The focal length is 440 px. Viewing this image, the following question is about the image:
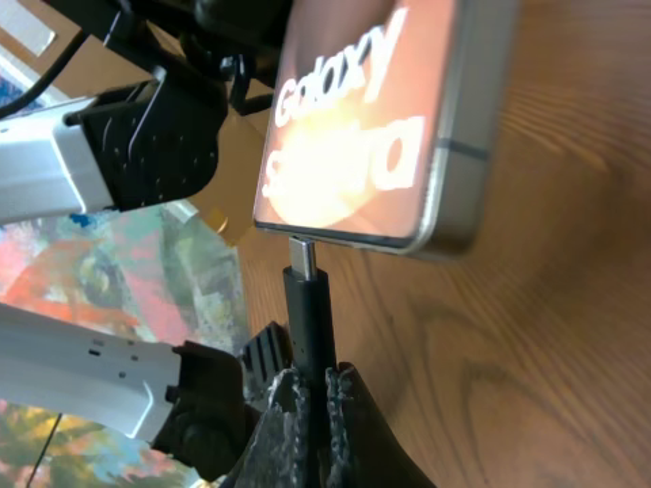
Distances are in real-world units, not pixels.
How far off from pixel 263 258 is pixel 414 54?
0.714 m

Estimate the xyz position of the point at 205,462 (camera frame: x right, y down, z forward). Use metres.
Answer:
(-0.094, 0.172, 0.340)

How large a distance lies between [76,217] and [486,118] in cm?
92.2

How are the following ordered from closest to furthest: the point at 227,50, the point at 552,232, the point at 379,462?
1. the point at 379,462
2. the point at 227,50
3. the point at 552,232

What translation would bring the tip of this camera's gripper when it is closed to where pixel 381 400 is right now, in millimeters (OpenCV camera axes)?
(57, 113, 322)

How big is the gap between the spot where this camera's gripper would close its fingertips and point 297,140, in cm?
5.8

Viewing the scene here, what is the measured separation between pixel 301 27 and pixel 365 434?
94 millimetres

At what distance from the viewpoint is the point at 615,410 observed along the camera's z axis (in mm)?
293

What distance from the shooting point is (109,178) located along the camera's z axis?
0.739 ft

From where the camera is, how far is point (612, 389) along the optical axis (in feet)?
0.990

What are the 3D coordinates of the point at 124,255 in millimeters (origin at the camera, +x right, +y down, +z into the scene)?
(-412, 24, 880)

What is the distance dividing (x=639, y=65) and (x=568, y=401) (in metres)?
0.374

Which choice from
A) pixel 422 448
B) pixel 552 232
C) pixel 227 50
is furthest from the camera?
pixel 552 232

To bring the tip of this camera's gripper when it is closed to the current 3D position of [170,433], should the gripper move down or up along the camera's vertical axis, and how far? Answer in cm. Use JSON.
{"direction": "down", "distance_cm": 10.8}

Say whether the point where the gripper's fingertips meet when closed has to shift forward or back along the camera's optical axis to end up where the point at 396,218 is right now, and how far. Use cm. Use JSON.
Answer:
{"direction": "back", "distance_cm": 3.5}

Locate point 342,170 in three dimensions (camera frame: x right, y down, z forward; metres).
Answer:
(0.003, -0.013, 0.077)

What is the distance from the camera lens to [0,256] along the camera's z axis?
83.3 centimetres

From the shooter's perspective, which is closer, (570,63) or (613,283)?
(613,283)

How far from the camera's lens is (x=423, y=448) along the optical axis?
1.184ft

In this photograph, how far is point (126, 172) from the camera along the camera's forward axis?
0.225 m

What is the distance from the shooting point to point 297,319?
0.093m

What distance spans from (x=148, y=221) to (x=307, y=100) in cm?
83.8

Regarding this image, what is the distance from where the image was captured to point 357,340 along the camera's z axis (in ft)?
1.602

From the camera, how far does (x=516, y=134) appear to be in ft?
1.754

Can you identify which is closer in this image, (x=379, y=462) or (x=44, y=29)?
(x=379, y=462)

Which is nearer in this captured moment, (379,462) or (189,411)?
(379,462)

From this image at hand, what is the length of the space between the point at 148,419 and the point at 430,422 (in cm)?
22.6
